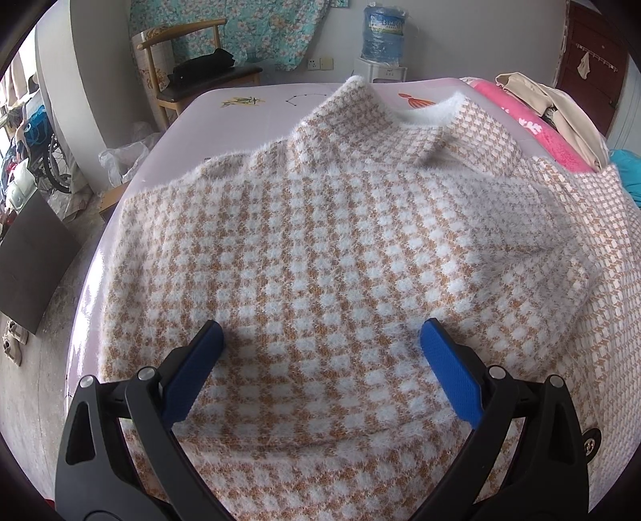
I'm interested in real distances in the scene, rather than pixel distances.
What's the spatial distance between point x=501, y=335 and point x=401, y=246? A rough figure will do. Around 7 centimeters.
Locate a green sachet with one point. This image doesn't seem to have a green sachet in it.
Camera distance of the wooden chair? A rough figure will do. It's roughly 67 centimeters from the lens.
large fluffy coat visible? Yes
Point x=148, y=129 is how far from the camera? A rough figure will do. I'd say 102 centimeters.
